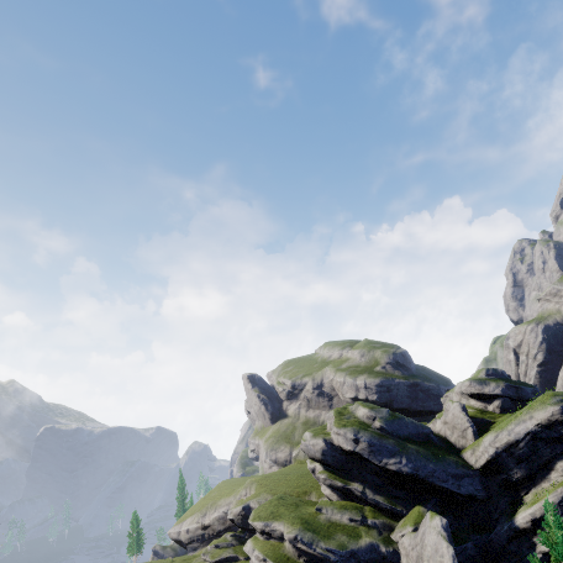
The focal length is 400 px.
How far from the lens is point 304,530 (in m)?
33.9

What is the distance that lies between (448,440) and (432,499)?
749 cm

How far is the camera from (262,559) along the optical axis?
1303 inches

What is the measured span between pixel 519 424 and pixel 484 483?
6.46 m

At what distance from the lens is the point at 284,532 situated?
34.3m

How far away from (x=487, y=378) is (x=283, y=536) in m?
28.2

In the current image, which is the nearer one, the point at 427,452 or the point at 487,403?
the point at 427,452

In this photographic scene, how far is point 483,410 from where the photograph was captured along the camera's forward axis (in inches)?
1639

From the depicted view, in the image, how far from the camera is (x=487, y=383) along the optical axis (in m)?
42.5

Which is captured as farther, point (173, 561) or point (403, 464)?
point (173, 561)

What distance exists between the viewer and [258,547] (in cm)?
3464

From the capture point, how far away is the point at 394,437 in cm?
3738

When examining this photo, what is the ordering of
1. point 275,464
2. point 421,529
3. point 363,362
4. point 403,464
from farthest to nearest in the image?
1. point 363,362
2. point 275,464
3. point 403,464
4. point 421,529

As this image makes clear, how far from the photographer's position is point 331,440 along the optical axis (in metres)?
40.5

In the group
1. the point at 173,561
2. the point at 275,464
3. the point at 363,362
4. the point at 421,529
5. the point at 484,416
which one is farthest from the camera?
the point at 363,362

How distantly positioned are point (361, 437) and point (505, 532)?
1432cm

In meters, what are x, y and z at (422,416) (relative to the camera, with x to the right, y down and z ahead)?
(23.41, 22.69, 61.82)

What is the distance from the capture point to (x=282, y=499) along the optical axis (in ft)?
131

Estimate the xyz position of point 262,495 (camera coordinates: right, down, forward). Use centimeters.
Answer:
(-228, 2635, 4546)

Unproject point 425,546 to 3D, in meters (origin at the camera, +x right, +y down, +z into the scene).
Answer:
(11.25, 20.80, 28.03)

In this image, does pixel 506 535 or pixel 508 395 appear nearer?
pixel 506 535

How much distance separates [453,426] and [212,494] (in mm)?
35501

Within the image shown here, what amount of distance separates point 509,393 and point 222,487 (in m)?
42.4
